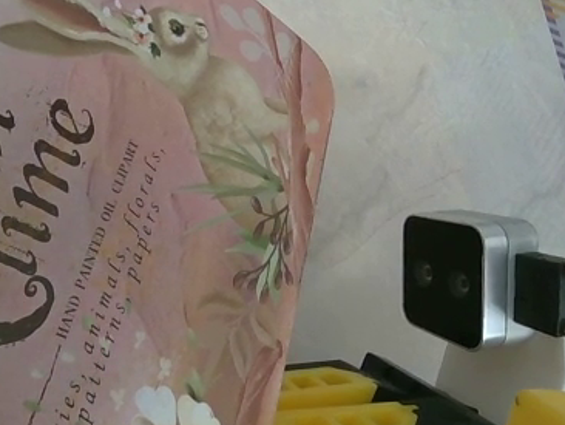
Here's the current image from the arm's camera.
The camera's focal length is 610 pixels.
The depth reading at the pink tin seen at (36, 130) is 11.6 cm.
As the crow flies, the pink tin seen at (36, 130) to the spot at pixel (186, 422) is 6.8 cm.
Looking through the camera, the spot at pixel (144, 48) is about 13.8 cm away.
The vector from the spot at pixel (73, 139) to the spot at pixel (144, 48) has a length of 3.1 cm.
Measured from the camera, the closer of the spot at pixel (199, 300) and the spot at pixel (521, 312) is the spot at pixel (199, 300).
